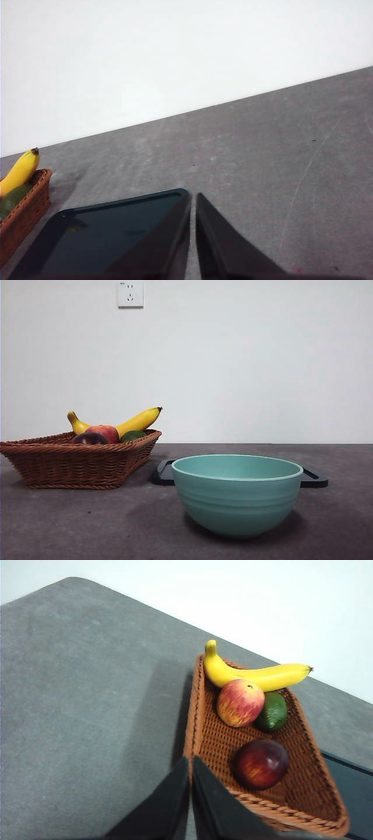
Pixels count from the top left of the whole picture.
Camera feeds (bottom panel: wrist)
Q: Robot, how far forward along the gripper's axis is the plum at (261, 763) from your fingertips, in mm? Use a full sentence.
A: In the gripper's forward direction, the gap from the tips to the plum at (261, 763) measures 159 mm.
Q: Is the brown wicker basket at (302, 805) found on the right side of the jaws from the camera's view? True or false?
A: true
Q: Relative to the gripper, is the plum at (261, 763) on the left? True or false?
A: false
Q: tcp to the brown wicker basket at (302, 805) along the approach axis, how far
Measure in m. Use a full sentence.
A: To be level with the brown wicker basket at (302, 805), the gripper must still advance 0.159 m.
